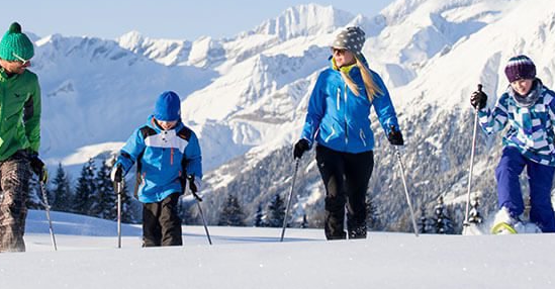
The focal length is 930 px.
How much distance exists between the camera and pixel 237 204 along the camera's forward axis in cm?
7100

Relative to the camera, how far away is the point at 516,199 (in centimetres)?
900

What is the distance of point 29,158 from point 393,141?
3.87m

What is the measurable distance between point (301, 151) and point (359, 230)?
1.09 meters

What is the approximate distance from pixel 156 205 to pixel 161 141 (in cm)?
69

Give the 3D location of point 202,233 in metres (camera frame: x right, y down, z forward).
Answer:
(-1.47, 1.75, 18.09)

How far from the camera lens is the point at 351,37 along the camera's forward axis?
10.3 meters

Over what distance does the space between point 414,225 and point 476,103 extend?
4.71 feet

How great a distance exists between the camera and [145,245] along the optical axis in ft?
32.5

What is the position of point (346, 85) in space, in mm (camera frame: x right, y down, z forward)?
(733, -636, 9973)

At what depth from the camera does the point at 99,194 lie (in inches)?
2320

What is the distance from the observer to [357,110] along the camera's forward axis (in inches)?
390

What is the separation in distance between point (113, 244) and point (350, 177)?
794cm

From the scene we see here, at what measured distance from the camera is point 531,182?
944 cm

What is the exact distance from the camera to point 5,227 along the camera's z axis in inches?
365

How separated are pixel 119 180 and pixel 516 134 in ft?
14.1

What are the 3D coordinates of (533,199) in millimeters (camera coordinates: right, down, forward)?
(2525, 542, 9364)

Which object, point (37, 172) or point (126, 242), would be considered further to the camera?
point (126, 242)

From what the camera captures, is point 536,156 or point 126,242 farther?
point 126,242

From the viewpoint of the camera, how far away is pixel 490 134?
9.18m
